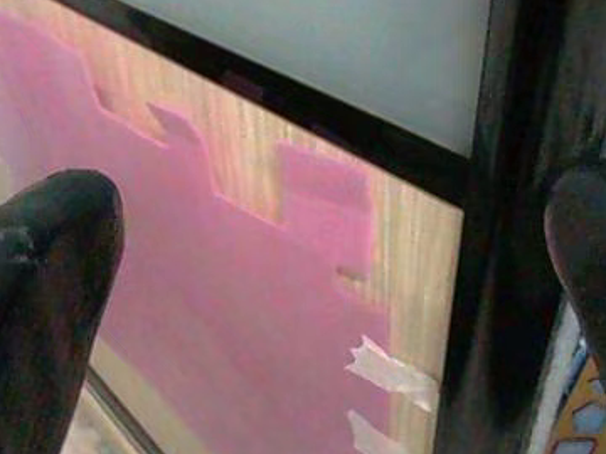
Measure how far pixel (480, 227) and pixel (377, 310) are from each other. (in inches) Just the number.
3.4
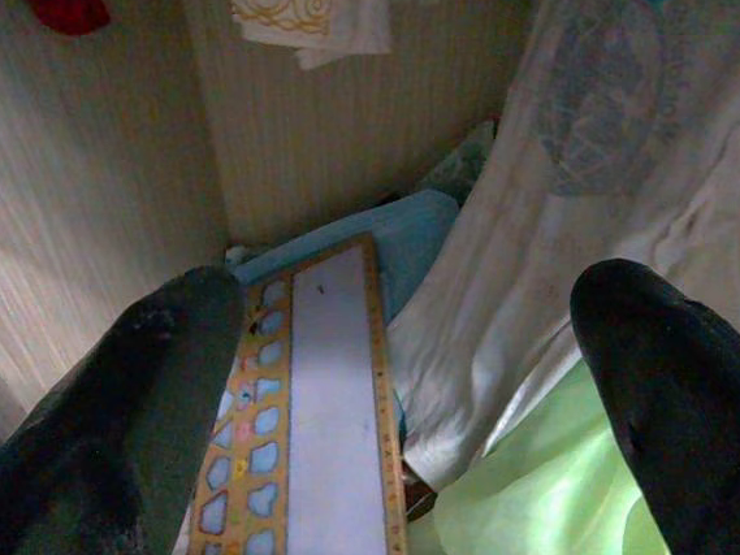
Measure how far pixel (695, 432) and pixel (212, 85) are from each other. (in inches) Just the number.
18.7
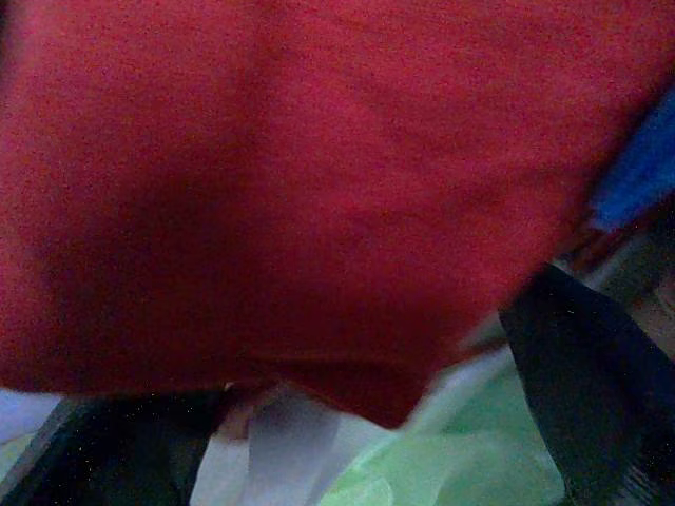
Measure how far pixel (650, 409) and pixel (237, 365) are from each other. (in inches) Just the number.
2.3
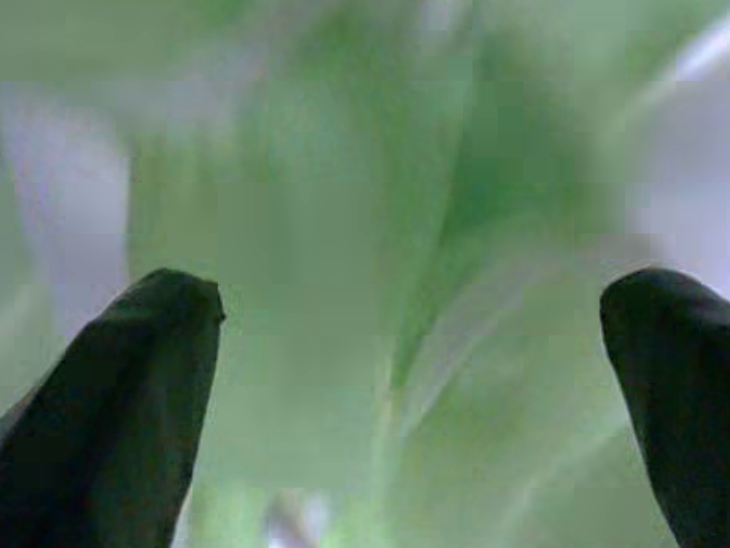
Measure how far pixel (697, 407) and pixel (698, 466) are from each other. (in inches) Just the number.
0.3
